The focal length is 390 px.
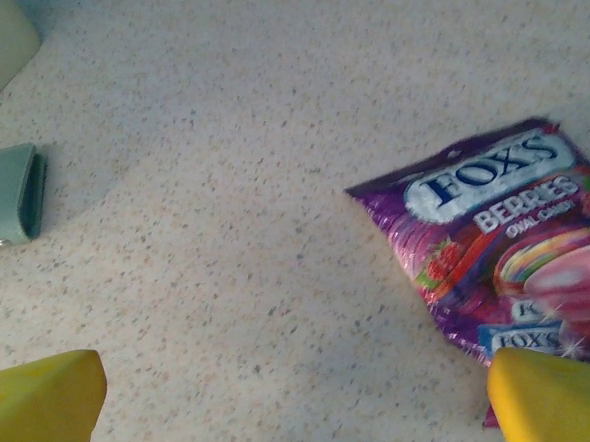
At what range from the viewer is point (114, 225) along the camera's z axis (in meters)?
0.26

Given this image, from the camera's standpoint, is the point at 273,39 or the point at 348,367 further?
the point at 273,39

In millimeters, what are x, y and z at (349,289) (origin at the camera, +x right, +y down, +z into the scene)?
(31, 39, 222)

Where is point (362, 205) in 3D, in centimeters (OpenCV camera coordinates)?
(4.2, -1.0, 24.5)

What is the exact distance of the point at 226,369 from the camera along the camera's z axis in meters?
0.21

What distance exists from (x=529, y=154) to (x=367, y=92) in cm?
11.9

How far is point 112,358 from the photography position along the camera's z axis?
0.22m

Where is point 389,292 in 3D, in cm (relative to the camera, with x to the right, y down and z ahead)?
(5.3, 4.0, 21.9)

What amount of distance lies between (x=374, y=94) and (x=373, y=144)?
45 mm

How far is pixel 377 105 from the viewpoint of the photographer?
280 mm

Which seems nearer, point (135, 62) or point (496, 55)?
point (496, 55)

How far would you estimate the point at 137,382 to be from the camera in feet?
0.69

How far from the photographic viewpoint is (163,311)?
22.7cm

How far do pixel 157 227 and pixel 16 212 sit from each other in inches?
3.49

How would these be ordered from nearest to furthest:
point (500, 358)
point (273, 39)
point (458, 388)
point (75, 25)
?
point (500, 358)
point (458, 388)
point (273, 39)
point (75, 25)

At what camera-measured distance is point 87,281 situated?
0.24m

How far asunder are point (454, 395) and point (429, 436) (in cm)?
2.3

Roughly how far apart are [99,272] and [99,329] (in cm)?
3.6

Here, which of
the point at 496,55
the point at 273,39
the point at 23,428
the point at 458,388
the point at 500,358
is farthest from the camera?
the point at 273,39

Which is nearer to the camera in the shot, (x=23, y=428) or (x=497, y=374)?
(x=23, y=428)

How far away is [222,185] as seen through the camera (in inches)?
10.34

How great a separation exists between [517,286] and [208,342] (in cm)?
16.0

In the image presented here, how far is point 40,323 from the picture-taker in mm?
231
